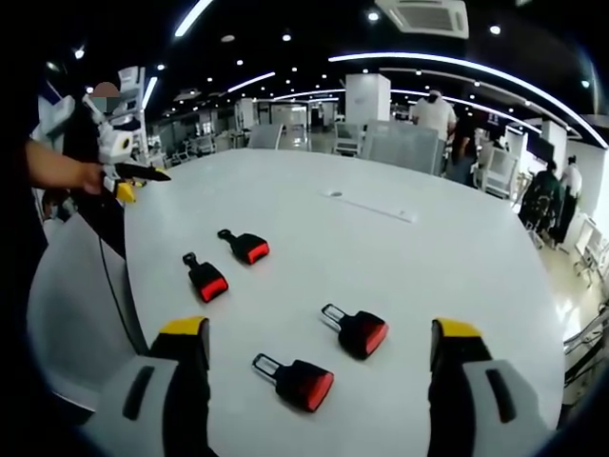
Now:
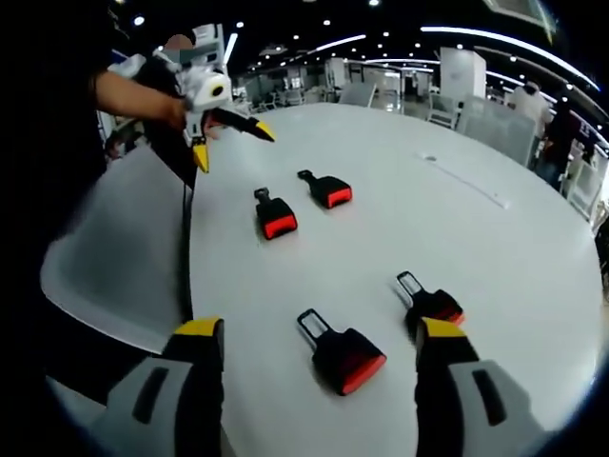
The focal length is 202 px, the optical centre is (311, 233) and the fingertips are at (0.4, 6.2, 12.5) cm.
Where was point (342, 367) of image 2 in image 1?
[302, 390]
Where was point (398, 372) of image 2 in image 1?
[346, 385]
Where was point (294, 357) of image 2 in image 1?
[259, 394]
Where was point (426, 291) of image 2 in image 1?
[349, 315]
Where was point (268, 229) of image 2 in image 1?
[205, 293]
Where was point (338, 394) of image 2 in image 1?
[306, 411]
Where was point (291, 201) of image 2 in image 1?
[217, 263]
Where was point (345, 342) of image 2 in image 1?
[297, 371]
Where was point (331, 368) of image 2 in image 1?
[293, 393]
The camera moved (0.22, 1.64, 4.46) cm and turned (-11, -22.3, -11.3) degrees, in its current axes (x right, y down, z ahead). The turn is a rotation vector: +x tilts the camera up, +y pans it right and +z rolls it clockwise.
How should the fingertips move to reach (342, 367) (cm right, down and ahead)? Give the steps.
Match in image 1: (302, 390)
Lens distortion: too large to triangulate
Depth ≈ 13.0 cm
Right of the camera ≈ 2.4 cm
Down from the camera ≈ 10.4 cm
From the fingertips = (right, down, depth) - fingertips = (2.4, 10.4, 13.0) - (0.4, 6.2, 12.5) = (2.0, 4.2, 0.5) cm
Between the fingers? no
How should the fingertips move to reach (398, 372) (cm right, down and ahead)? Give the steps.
Match in image 1: (346, 385)
Lens distortion: too large to triangulate
Depth ≈ 13.7 cm
Right of the camera ≈ 7.8 cm
Down from the camera ≈ 12.5 cm
From the fingertips = (right, down, depth) - fingertips = (7.8, 12.5, 13.7) - (0.4, 6.2, 12.5) = (7.4, 6.3, 1.2) cm
Between the fingers? no
